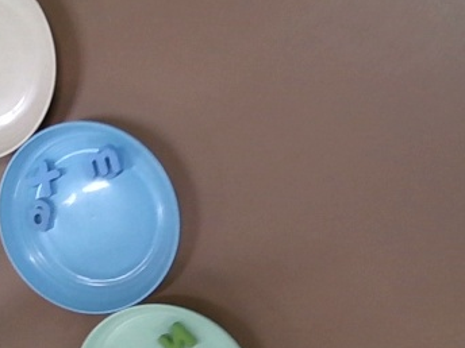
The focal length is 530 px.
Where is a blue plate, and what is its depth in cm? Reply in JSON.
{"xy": [88, 211], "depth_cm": 54.0}
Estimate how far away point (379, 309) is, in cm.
49.8
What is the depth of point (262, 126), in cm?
48.8
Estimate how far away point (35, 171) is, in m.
0.54
